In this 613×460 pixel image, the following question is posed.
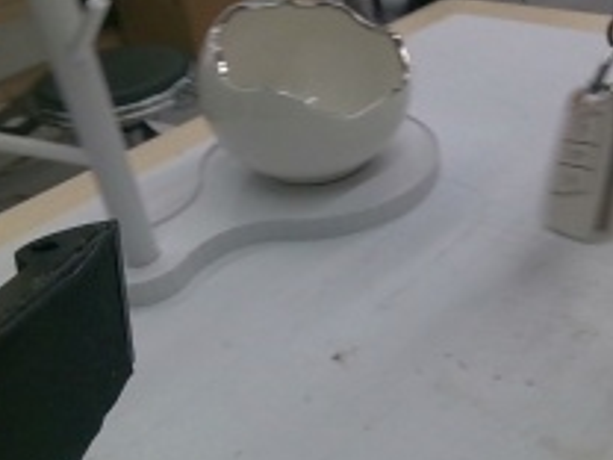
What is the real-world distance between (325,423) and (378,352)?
0.047m

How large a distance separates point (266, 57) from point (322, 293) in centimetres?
17.9

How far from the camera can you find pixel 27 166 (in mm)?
1983

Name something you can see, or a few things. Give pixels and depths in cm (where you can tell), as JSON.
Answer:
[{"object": "upright peg post", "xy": [69, 42], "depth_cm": 29.6}, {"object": "broken-egg bowl", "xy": [305, 86]}, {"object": "white tag", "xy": [590, 160]}]

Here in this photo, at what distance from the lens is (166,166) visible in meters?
0.492

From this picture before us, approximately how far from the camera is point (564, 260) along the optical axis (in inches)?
13.59

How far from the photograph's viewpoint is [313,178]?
40.2 centimetres

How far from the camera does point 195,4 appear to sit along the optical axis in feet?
7.139

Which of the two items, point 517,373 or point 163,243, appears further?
point 163,243

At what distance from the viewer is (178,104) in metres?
1.238

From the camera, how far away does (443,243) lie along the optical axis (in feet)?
1.216

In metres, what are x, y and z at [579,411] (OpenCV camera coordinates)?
(0.115, 0.076, 0.263)

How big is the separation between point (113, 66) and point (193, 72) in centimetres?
17.1

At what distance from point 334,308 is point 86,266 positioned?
0.263 meters

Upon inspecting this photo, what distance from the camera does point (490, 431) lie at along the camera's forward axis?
26.2cm

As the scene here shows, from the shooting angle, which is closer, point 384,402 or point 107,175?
point 384,402

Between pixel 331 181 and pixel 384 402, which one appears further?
pixel 331 181

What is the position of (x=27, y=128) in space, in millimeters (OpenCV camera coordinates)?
(-853, -314, 2017)
